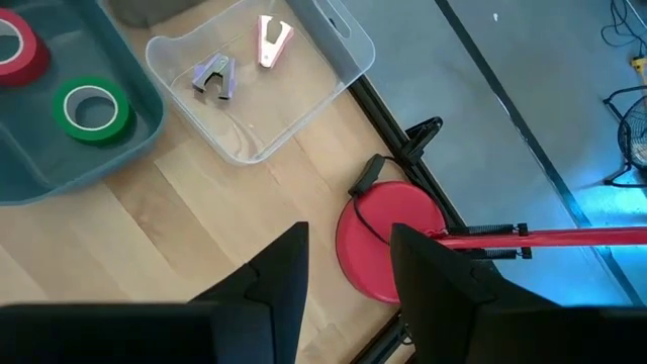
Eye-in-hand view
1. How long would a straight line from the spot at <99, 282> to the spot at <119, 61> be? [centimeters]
About 21.6 cm, straight-line.
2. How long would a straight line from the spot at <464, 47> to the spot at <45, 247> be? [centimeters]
About 185.4 cm, straight-line.
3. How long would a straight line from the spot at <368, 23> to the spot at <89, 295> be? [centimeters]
About 150.7 cm, straight-line.
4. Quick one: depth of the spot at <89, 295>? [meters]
0.304 m from the camera.
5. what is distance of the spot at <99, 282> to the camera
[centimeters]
30.8 cm from the camera.
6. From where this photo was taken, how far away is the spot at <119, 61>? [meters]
Approximately 0.323 m.
